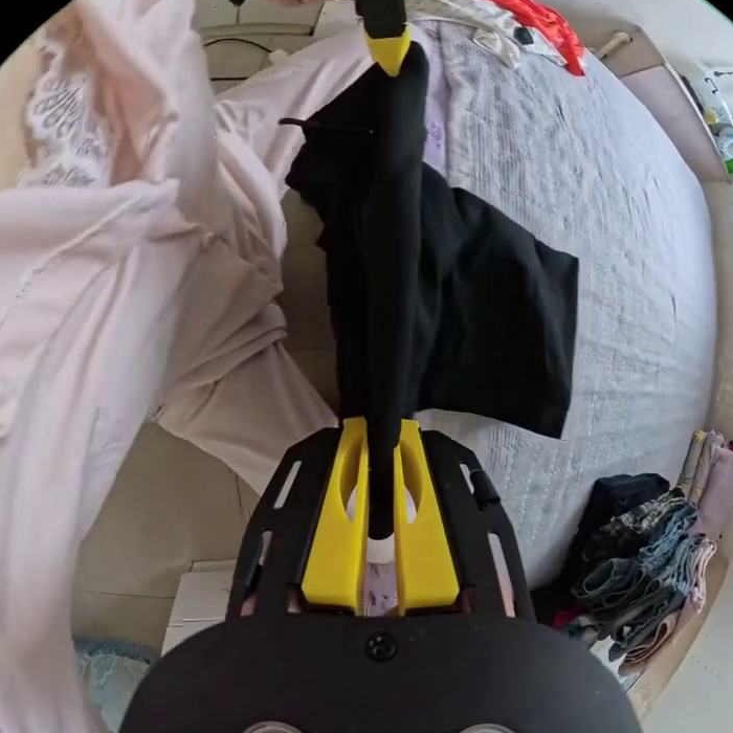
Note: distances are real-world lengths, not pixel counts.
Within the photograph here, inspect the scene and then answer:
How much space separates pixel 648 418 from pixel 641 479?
20.3cm

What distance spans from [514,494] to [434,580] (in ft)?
1.64

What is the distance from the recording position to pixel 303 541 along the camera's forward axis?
63 millimetres

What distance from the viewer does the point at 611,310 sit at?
0.51 m

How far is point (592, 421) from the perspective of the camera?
1.687 feet

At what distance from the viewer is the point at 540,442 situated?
456mm

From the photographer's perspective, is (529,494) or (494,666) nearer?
(494,666)

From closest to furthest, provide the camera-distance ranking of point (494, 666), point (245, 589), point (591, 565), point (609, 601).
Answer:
point (494, 666) < point (245, 589) < point (609, 601) < point (591, 565)

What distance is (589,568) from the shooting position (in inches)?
18.80

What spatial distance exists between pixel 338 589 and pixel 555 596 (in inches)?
32.98

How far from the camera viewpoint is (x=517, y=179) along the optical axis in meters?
0.39

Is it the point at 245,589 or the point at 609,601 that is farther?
the point at 609,601

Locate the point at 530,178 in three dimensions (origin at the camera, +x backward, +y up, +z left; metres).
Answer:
(-0.401, 0.330, -0.265)

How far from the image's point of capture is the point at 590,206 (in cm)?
46.1

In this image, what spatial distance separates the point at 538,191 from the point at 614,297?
30.9 centimetres

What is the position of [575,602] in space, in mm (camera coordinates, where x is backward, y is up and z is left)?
(-443, -556, -513)

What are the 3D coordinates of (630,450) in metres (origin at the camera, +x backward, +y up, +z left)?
(-0.606, -0.210, -0.762)

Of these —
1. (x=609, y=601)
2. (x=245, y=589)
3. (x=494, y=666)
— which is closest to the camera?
(x=494, y=666)

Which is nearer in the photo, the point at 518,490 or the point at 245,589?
the point at 245,589

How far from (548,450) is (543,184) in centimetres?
48.6

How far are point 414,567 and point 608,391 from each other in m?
0.72

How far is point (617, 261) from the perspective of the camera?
1.658ft

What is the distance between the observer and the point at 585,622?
374 millimetres
